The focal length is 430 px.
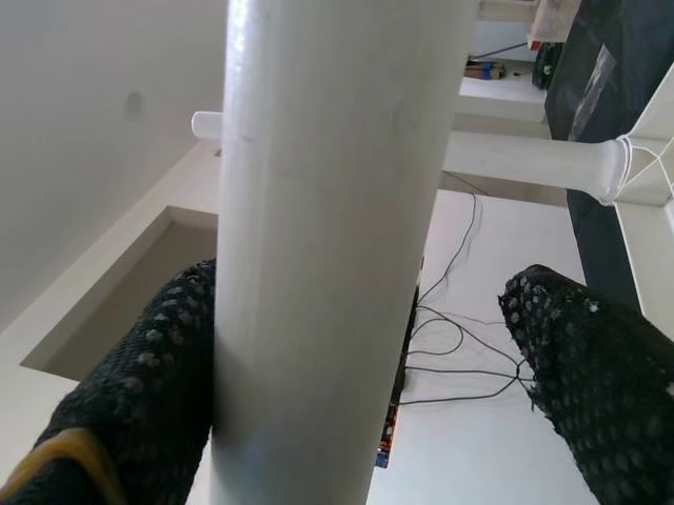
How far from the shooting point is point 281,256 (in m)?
0.061

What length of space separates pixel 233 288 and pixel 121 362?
0.062ft

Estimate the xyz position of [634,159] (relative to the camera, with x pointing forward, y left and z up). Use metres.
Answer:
(0.373, -0.260, 0.079)

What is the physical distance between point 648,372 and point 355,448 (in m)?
0.048

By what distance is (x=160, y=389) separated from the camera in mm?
61

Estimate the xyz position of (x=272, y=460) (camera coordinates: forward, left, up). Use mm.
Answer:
(72, 12, -36)

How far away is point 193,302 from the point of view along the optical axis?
7.3 centimetres

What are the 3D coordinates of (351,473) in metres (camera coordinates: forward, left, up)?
(0.079, -0.002, -0.042)

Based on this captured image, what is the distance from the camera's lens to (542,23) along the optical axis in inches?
35.92

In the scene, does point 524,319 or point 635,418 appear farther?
point 524,319

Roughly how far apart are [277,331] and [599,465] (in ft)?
0.178

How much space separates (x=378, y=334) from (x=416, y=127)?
0.107 ft

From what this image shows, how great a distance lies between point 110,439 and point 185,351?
0.053 ft

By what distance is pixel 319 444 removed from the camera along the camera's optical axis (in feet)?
0.233

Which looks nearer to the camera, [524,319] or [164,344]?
[164,344]

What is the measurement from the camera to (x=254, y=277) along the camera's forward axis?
6.3 centimetres

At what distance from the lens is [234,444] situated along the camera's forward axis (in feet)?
0.240

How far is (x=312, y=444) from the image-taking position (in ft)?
0.231

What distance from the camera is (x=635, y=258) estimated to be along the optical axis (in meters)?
0.361
